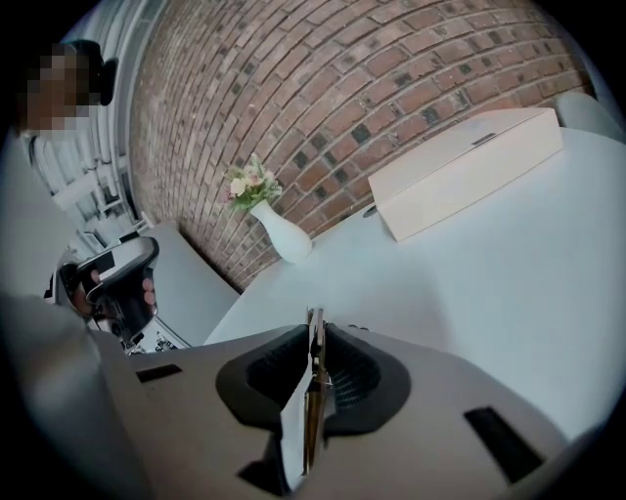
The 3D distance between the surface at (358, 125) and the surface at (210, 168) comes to 63.0 centimetres.
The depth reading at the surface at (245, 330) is 32.7 centimetres.
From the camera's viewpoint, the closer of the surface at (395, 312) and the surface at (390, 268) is the surface at (395, 312).
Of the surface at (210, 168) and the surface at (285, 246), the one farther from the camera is the surface at (210, 168).
